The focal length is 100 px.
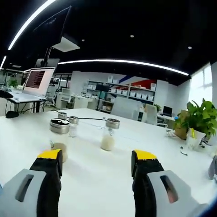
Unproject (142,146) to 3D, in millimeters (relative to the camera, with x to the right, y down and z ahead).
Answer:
(182, 195, 450)

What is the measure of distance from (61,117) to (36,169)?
394mm

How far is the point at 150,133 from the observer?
71.3 centimetres

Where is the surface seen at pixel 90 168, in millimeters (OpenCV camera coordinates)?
(-49, 174, 236)

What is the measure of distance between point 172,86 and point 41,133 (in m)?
5.514

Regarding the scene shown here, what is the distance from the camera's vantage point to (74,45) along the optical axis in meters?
2.598

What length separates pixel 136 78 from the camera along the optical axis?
16.385 ft

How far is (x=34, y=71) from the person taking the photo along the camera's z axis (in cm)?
60.6

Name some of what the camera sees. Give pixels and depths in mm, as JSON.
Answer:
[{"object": "white table", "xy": [103, 177], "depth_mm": 211}]

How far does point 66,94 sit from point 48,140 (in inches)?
146.13

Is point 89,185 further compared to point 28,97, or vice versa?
point 28,97

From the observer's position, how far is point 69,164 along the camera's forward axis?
0.228m

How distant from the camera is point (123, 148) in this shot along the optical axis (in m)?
0.406

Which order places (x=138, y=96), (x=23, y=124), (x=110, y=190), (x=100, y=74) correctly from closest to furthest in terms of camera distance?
(x=110, y=190) < (x=23, y=124) < (x=138, y=96) < (x=100, y=74)

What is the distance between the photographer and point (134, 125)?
0.888 m

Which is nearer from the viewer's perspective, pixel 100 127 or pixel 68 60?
pixel 100 127

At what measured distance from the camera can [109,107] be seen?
17.869ft

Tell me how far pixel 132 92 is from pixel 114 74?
1544 millimetres
